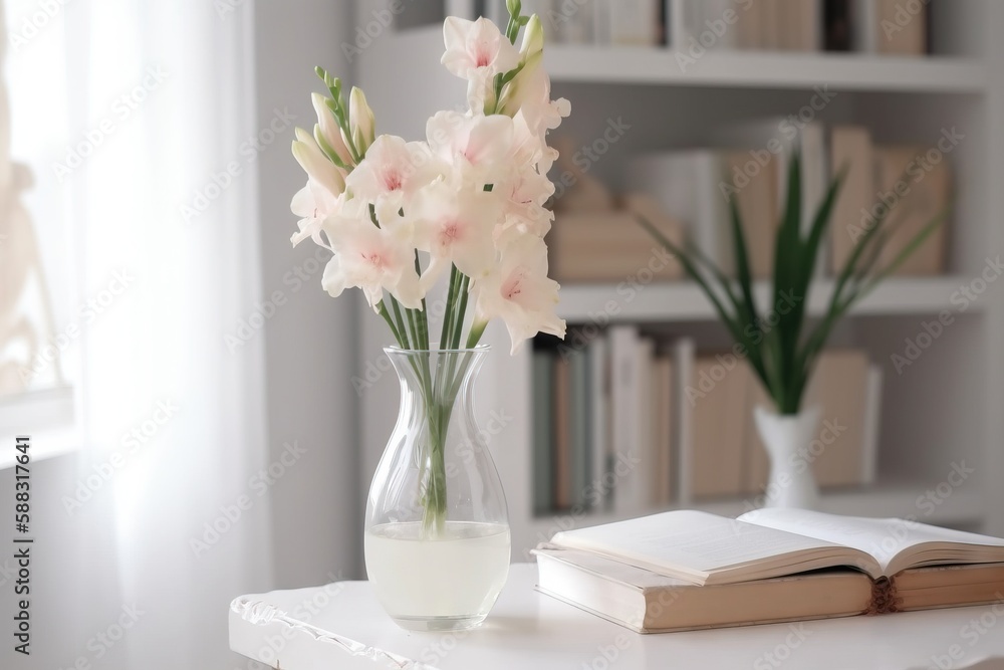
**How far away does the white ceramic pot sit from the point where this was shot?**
2.08 meters.

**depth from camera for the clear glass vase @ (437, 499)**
It's roughly 1.35 meters from the lens.

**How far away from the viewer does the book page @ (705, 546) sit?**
Approximately 1.43 meters.

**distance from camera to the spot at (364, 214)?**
1.32 meters, roughly.

